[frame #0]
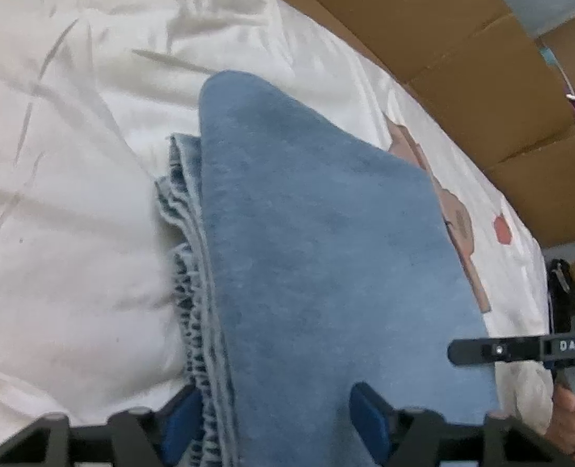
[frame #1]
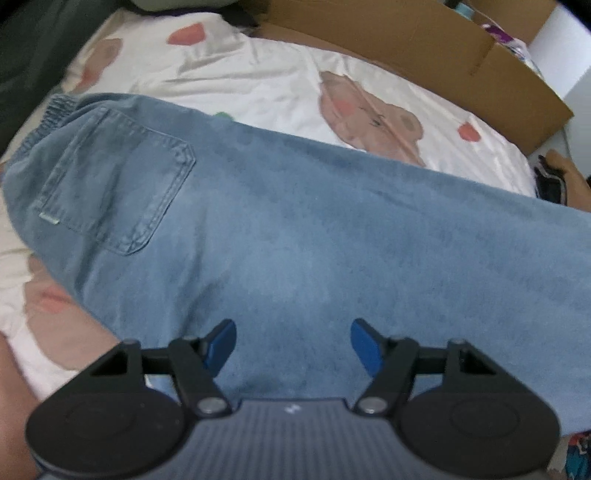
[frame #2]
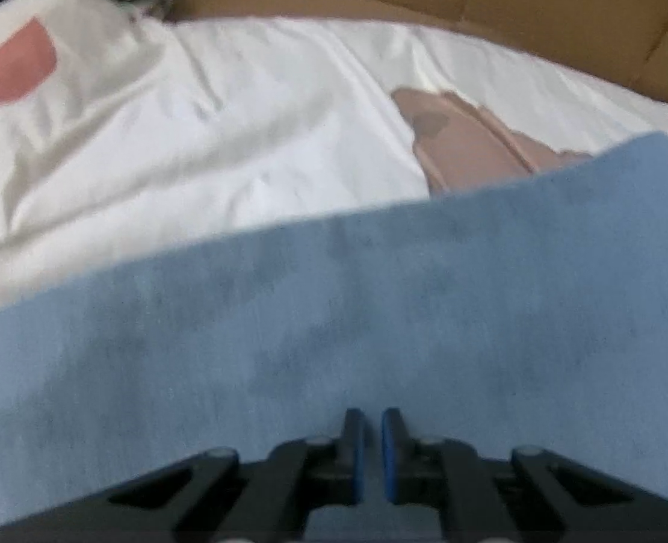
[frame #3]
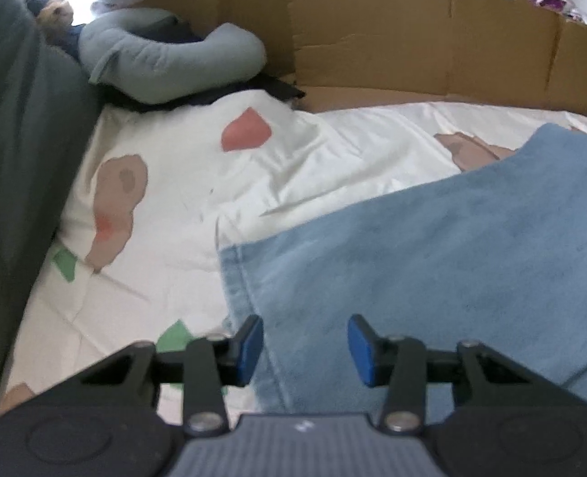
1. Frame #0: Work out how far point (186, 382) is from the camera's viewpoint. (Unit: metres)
0.179 m
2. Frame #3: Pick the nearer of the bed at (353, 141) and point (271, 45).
The bed at (353, 141)
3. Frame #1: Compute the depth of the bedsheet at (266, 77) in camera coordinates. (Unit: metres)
0.382 m
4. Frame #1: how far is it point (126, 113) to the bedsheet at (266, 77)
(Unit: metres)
0.234 m
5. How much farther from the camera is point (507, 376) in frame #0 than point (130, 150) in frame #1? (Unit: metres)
0.145 m
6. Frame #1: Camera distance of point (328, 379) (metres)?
0.239 m
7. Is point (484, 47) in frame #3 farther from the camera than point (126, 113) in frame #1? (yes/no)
Yes
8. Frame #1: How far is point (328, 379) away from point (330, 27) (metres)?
0.702 m
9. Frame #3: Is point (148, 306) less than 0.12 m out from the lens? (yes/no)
No
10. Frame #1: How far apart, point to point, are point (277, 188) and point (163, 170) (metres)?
0.134 m
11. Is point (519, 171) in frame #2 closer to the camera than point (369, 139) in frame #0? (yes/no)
Yes
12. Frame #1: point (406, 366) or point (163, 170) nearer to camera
Point (406, 366)
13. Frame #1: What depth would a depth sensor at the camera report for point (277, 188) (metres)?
0.296 m
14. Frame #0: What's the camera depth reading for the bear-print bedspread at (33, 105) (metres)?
0.166 m
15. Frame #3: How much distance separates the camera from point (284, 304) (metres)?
0.232 m
